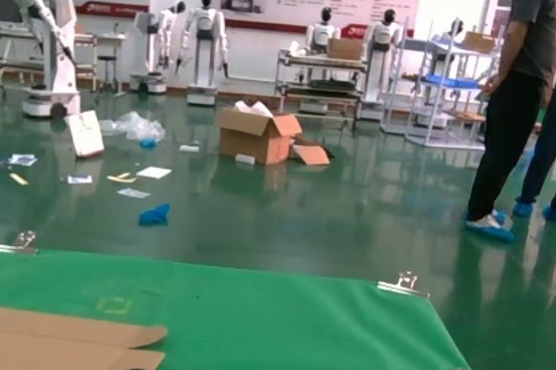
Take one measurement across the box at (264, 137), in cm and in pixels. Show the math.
Physical span ≈ 58.9 cm
Opposite edges: (221, 133), (289, 140)
Span in pixels = sqrt((289 - 221)^2 + (140 - 133)^2) = 68 px
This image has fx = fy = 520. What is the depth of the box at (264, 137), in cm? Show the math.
Distance = focal length * physical span / span in pixels = 520 * 58.9 / 68 = 450.4 cm
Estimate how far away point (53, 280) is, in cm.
72.3
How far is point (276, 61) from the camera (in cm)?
644.9
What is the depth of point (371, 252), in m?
2.90
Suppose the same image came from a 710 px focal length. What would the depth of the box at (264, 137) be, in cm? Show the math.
Distance = focal length * physical span / span in pixels = 710 * 58.9 / 68 = 615.0 cm
